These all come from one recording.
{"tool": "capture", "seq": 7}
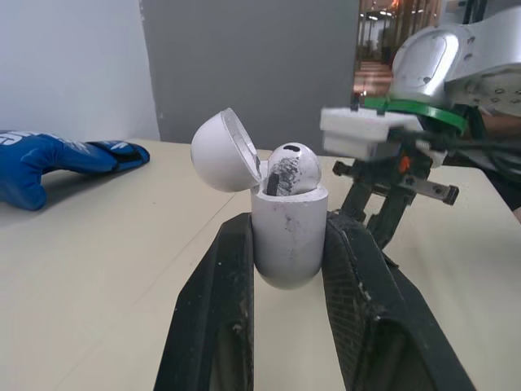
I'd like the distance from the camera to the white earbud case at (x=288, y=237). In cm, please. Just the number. 8.0
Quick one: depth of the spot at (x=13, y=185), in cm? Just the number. 46.1
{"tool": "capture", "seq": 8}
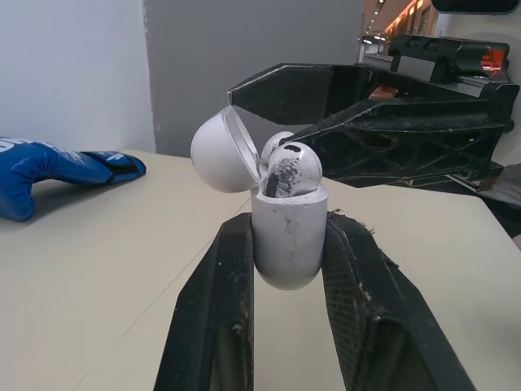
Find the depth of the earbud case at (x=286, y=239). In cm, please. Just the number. 8.0
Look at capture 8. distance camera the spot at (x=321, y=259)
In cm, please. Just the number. 8.6
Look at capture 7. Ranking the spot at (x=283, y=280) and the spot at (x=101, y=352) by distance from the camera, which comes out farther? spot at (x=101, y=352)
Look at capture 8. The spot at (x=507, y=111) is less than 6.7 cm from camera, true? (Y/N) N.
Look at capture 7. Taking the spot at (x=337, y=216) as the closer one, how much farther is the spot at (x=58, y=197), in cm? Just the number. 45.2
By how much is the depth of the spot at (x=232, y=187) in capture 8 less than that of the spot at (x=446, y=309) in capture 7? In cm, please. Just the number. 18.8
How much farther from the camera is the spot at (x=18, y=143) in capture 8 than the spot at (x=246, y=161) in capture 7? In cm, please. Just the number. 37.5
